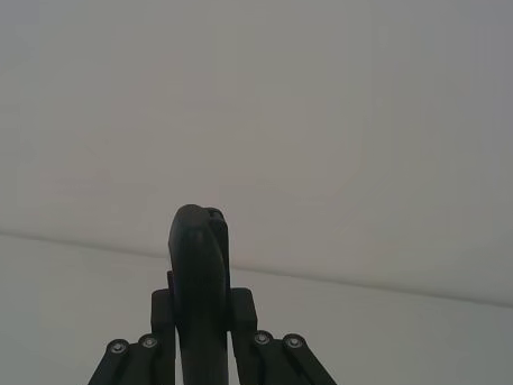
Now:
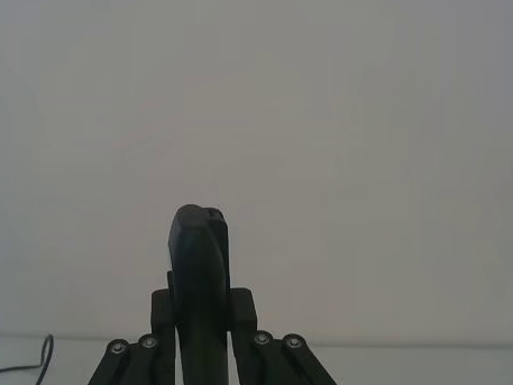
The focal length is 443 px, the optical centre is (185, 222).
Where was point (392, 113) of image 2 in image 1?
[300, 41]
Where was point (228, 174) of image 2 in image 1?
[125, 61]
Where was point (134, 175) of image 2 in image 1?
[17, 35]
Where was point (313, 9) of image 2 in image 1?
out of view
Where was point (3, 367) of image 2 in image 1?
out of view
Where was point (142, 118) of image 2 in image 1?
out of view
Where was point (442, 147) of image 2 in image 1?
[333, 88]
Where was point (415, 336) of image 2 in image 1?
[261, 263]
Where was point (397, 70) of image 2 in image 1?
out of view
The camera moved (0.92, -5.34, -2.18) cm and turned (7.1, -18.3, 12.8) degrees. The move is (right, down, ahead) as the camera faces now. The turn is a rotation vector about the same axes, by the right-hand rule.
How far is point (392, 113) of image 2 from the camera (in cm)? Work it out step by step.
Match in image 1: (300, 41)
Lens distortion: small
Corrected for the turn = (300, 41) rotated by (-7.1, 18.3, -12.8) degrees = (416, 45)
Shift in y = 45 − 113 = -68 px
Pixels from centre = 45 − 222 = -177 px
Depth = (focal length × move down − pixels from centre × move ahead) ÷ shift = (443 × (-5.34) − (-177) × (-2.18)) ÷ (-68) = (-2365.62 − 385.86) ÷ (-68) = -2751.48 ÷ (-68) = 40.5 cm
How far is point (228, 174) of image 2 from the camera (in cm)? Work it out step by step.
Match in image 1: (125, 61)
Lens distortion: small
Corrected for the turn = (125, 61) rotated by (-7.1, 18.3, -12.8) degrees = (239, 122)
Shift in y = 122 − 174 = -52 px
Pixels from centre = 122 − 222 = -100 px
Depth = (focal length × move down − pixels from centre × move ahead) ÷ shift = (443 × (-5.34) − (-100) × (-2.18)) ÷ (-52) = (-2365.62 − 218) ÷ (-52) = -2583.62 ÷ (-52) = 49.7 cm
